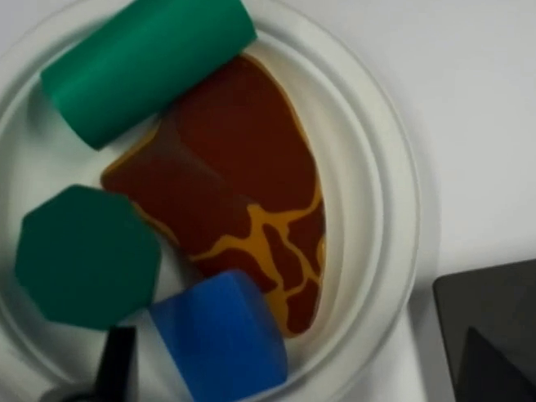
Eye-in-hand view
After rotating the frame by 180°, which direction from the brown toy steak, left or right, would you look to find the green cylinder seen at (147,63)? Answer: right
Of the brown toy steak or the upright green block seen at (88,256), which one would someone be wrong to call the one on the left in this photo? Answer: the brown toy steak
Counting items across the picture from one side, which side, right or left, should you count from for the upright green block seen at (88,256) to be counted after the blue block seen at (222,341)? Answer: right
